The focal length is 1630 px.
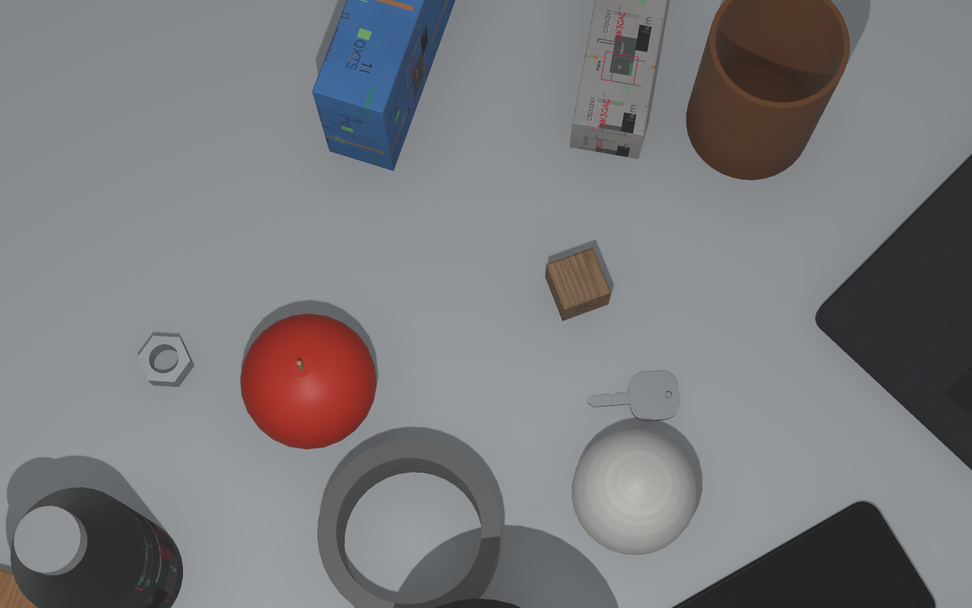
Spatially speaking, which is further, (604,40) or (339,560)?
(604,40)

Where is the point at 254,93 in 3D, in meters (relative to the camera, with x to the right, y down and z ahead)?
(-0.137, -0.124, 0.963)

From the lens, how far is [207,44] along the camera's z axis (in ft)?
3.188

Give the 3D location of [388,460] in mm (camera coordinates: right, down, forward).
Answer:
(-51, 82, 858)

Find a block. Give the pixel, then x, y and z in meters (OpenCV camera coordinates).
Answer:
(577, 283), at (0.051, -0.011, 0.903)

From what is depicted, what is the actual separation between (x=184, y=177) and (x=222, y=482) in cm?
18.1

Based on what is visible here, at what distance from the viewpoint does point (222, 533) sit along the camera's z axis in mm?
897

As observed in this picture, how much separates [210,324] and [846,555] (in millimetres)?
375

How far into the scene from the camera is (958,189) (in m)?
0.932

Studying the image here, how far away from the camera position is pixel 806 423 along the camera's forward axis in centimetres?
91.0

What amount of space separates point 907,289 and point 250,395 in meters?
0.370

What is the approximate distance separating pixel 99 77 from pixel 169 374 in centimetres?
19.1

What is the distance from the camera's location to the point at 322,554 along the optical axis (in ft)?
2.774

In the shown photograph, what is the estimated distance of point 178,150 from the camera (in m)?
0.955

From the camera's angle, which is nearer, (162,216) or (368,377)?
(368,377)

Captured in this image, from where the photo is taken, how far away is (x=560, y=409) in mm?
913

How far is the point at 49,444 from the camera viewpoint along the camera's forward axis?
91.0cm

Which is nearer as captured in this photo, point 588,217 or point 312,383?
point 312,383
